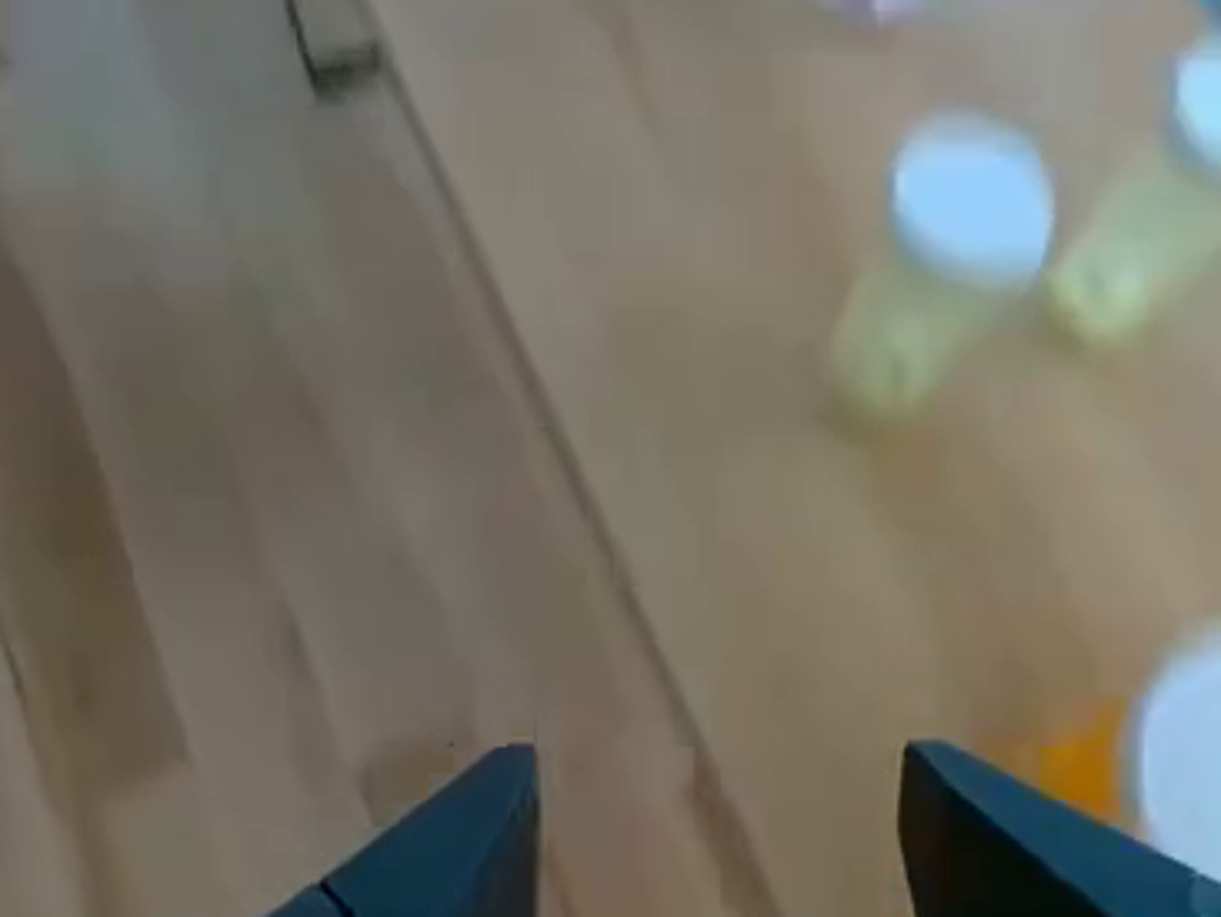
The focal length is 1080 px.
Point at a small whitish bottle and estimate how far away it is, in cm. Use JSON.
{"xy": [959, 265], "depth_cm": 16.7}
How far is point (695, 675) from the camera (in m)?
0.20
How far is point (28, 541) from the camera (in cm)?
34.6
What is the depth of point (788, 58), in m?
0.25
